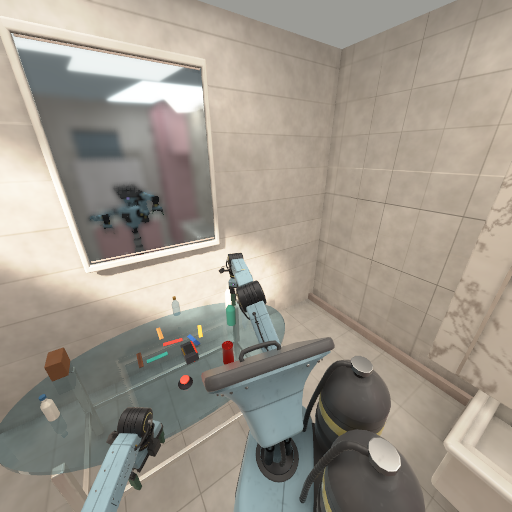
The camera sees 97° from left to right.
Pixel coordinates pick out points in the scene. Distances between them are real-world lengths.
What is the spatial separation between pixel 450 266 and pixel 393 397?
121.8 cm

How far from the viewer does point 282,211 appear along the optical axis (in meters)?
2.474

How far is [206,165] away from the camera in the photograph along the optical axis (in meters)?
1.806

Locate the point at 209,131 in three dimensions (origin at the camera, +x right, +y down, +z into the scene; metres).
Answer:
(-0.354, -0.947, 1.717)

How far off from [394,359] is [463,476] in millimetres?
1244

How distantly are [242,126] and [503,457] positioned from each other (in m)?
2.876

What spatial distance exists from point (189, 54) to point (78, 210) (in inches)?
50.79

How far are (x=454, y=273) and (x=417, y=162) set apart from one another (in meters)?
0.954

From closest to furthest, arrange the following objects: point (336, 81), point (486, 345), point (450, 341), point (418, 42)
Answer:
point (486, 345) < point (450, 341) < point (418, 42) < point (336, 81)

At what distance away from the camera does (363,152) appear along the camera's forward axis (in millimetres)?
2222

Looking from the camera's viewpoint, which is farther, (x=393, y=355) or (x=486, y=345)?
(x=393, y=355)

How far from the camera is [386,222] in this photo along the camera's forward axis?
2.189 meters

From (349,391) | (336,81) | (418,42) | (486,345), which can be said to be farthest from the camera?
(336,81)

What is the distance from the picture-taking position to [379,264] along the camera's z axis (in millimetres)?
2348

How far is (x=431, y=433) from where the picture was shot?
1.716 meters

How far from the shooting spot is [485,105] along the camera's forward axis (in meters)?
1.478

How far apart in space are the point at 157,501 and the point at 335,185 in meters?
3.009

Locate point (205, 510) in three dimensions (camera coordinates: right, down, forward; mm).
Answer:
(-302, 1523, 1351)

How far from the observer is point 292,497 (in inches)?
18.49

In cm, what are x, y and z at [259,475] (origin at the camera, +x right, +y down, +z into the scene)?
(0.8, 48.8, 50.2)

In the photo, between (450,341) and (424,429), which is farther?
(424,429)

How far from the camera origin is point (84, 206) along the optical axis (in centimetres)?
147.5

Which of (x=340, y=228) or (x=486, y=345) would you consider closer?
(x=486, y=345)
